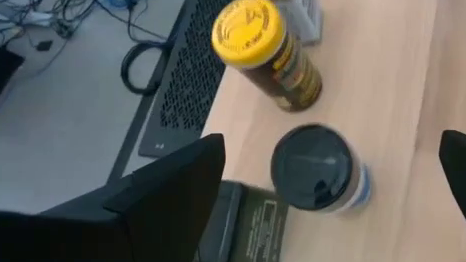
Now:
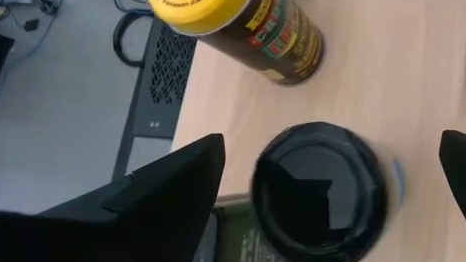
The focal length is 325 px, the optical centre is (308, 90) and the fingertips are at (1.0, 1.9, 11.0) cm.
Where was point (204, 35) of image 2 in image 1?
[245, 70]
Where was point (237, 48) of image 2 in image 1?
[263, 80]
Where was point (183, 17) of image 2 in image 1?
[235, 57]
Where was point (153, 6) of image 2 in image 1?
[216, 47]
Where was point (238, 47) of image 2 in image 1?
[264, 79]
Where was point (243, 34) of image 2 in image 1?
[269, 71]
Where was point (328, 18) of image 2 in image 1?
[326, 65]
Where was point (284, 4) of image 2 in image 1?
[297, 54]
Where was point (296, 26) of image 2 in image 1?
[303, 69]
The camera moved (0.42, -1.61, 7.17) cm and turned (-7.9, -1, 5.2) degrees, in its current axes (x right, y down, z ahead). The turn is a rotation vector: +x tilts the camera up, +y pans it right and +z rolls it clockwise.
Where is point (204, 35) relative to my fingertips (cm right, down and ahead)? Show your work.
Match in image 1: (245, 70)
Lens distortion: small
Without the rotation = (245, 70) rotated by (7.9, 1, -5.2) degrees = (246, 30)
Disparity in x = 246 - 204 = 42 px
Pixels from centre = 246 - 308 = -62 px
Depth = (focal length * move right - pixels from centre * move ahead) / disparity = (325 * 0.42 - (-62) * 7.17) / 42 = (136.5 - (-444.54)) / 42 = 581.04 / 42 = 13.8 cm
Right of the camera = (x - centre x) * depth / focal length = (204 - 308) * 13.8 / 325 = -4.4 cm
Down from the camera = (y - centre y) * depth / focal length = (35 - 90) * 13.8 / 325 = -2.3 cm
Offset = (right, down, depth) - fingertips = (-4.4, -2.3, 13.8) - (1.0, 1.9, 11.0) = (-5.4, -4.2, 2.8) cm
Between the fingers? no
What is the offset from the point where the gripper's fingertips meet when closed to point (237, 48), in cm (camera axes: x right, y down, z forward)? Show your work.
Match in image 1: (263, 80)
Lens distortion: small
Without the rotation = (263, 80) rotated by (7.9, 1, -5.2) degrees = (265, 39)
Disparity in x = 265 - 237 = 28 px
Pixels from centre = 265 - 308 = -43 px
Depth = (focal length * move right - pixels from centre * move ahead) / disparity = (325 * 0.42 - (-43) * 7.17) / 28 = (136.5 - (-308.31)) / 28 = 444.81 / 28 = 15.9 cm
Right of the camera = (x - centre x) * depth / focal length = (237 - 308) * 15.9 / 325 = -3.5 cm
Down from the camera = (y - centre y) * depth / focal length = (48 - 90) * 15.9 / 325 = -2.1 cm
Offset = (right, down, depth) - fingertips = (-3.5, -2.1, 15.9) - (1.0, 1.9, 11.0) = (-4.5, -4.0, 4.9) cm
Between the fingers? no
